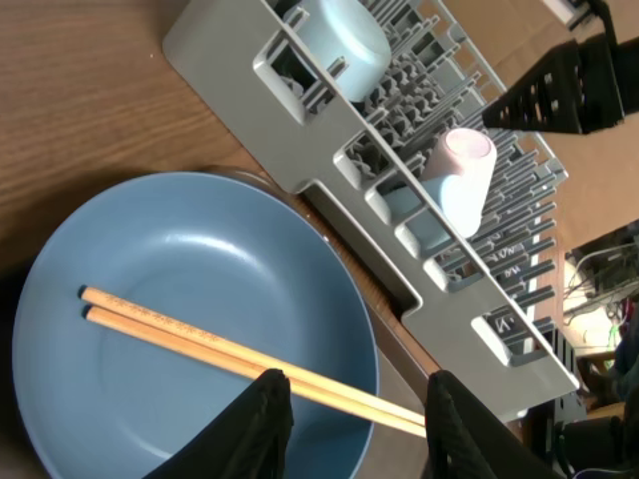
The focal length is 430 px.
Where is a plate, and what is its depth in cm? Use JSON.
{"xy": [185, 241], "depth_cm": 27.7}
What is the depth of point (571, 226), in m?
0.905
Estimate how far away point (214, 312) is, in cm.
27.9
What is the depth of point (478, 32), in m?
0.793
